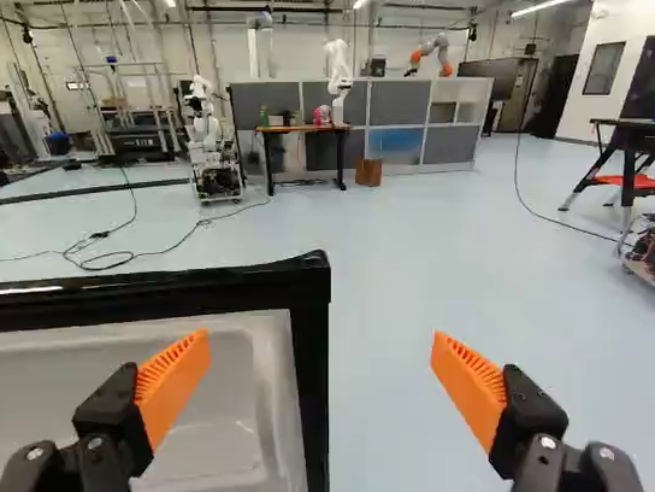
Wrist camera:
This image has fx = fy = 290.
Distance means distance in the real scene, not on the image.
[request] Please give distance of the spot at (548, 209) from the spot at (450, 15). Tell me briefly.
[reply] roughly 6.70 m
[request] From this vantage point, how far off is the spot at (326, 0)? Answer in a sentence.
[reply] The depth is 6.81 m.
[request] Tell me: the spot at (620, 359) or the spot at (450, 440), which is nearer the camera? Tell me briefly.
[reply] Closer: the spot at (450, 440)
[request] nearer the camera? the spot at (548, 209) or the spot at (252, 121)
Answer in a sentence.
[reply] The spot at (548, 209) is the nearer one.
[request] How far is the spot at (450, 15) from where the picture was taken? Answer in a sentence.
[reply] I'd say 7.22 m.
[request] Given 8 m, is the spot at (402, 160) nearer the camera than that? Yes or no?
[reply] Yes.
